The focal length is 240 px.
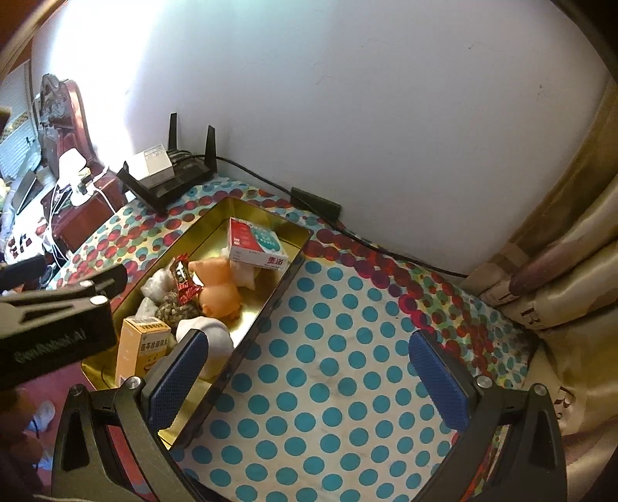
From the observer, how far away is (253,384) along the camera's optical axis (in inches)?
9.77

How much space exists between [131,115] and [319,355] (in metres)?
0.80

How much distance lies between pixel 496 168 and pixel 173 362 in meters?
0.39

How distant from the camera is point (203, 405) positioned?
189 mm

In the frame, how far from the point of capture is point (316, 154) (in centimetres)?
36.1

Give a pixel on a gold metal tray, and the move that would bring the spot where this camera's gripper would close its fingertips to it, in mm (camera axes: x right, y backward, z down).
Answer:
(296, 232), offset (-19, -214, -81)

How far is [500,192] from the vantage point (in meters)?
0.25

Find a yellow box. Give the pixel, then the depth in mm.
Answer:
[143, 350], 178 mm

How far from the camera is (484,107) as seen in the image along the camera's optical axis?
188 millimetres

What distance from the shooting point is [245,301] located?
1.007 ft

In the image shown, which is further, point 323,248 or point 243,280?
point 323,248

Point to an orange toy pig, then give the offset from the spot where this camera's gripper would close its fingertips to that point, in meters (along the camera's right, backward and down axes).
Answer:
(216, 288), offset (-0.104, -0.125, -0.008)

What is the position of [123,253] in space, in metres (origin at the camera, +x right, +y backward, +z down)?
(-0.316, -0.316, -0.015)

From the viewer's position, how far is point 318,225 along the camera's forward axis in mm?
414

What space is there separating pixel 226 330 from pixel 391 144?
316mm

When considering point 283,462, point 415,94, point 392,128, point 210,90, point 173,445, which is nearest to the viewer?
point 173,445

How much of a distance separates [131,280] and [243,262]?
0.658ft

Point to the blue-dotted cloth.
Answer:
(332,386)

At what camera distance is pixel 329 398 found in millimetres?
251

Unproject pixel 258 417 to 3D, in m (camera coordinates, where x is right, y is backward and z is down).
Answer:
(-0.057, -0.226, 0.176)

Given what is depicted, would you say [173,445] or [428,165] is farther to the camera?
[428,165]
